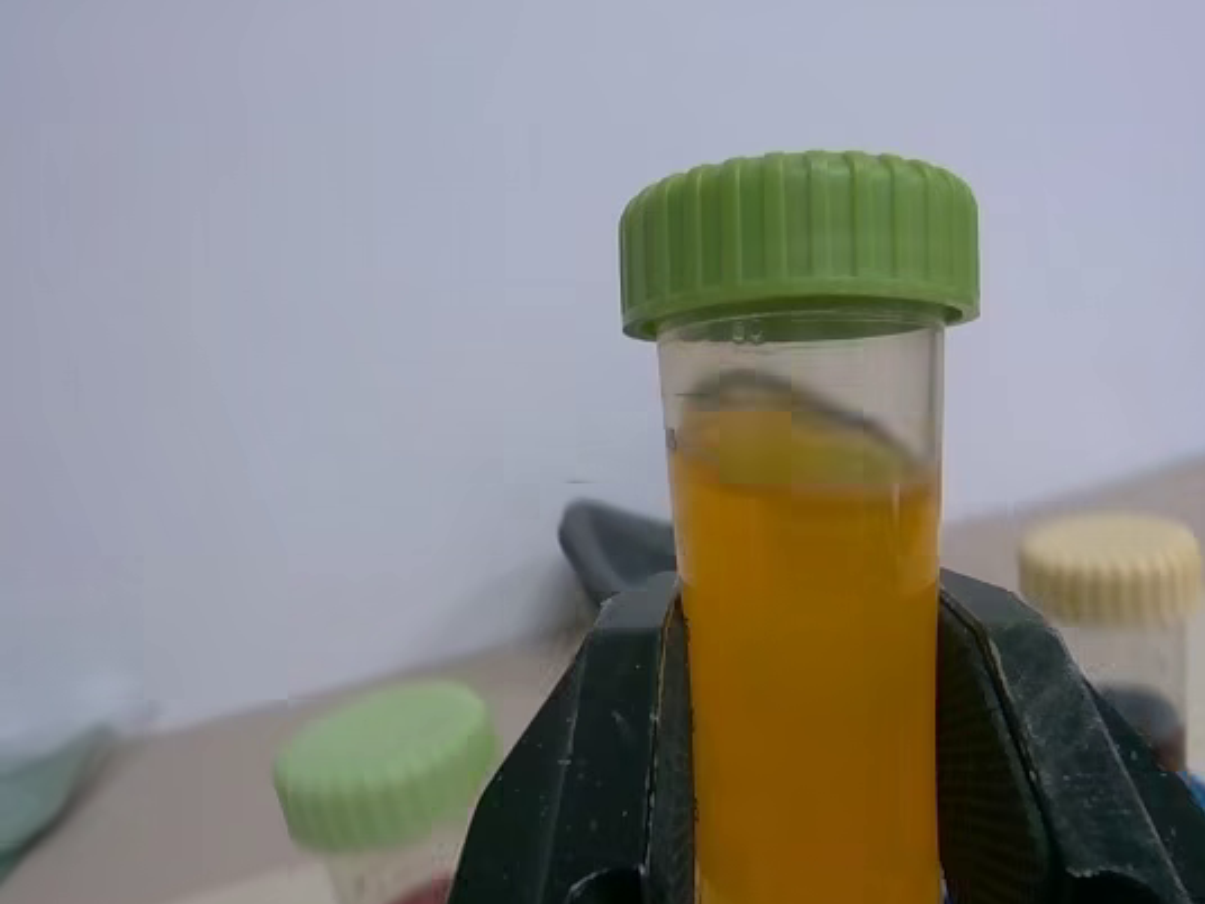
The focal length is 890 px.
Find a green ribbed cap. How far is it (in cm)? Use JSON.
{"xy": [781, 226], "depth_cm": 6.7}
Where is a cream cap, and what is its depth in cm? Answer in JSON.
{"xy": [1127, 570], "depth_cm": 16.8}
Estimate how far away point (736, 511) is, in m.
0.08
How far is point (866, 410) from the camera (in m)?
0.07
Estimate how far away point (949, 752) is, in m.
0.08
